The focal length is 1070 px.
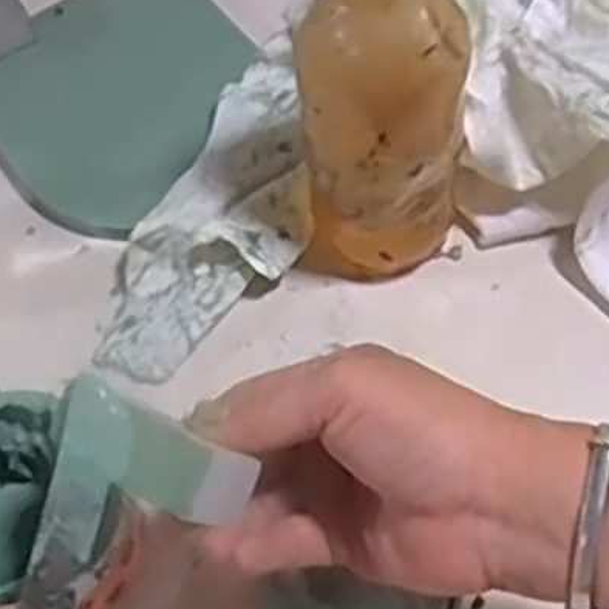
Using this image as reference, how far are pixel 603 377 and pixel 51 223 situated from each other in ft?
0.944

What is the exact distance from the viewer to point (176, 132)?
0.579 m

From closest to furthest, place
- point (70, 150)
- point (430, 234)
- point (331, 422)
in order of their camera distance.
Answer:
point (331, 422), point (430, 234), point (70, 150)

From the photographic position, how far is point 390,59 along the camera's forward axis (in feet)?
1.328

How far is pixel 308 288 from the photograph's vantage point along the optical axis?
0.527 meters

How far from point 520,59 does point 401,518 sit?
0.760ft

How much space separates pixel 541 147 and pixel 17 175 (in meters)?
0.272

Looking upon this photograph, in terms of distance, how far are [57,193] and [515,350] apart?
24.8cm

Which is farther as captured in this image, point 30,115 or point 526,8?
point 30,115

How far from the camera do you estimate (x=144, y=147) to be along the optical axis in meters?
0.578

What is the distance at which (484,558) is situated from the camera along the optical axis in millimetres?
329

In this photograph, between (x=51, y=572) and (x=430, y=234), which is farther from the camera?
(x=430, y=234)

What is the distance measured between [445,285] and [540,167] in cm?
7.4

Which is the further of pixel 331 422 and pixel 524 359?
pixel 524 359

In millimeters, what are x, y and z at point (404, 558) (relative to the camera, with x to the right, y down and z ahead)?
(32, 82, 348)

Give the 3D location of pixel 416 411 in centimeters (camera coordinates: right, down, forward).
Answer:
(3.5, 3.3, 33.4)

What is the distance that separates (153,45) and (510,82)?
0.733 feet

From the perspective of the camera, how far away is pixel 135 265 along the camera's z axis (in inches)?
20.83

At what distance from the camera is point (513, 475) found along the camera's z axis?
0.323 m

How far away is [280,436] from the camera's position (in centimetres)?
35.4

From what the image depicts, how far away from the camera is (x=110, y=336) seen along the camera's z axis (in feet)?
1.703

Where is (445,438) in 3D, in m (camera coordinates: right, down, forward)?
(0.044, 0.041, 0.330)

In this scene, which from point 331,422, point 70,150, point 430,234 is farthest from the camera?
point 70,150
